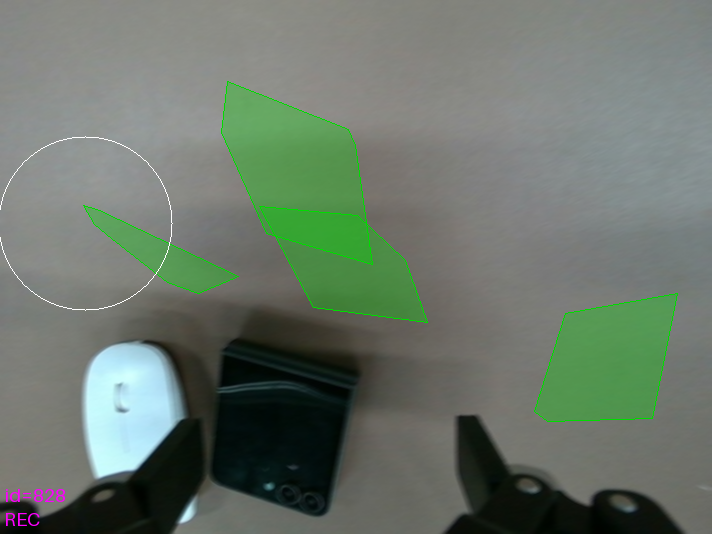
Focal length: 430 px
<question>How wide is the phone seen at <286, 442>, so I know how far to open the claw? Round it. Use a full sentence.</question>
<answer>Edge to edge, the phone seen at <286, 442> spans 0.07 m.</answer>
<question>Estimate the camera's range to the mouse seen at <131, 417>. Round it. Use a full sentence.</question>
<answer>The picture puts the mouse seen at <131, 417> at a depth of 0.23 m.</answer>
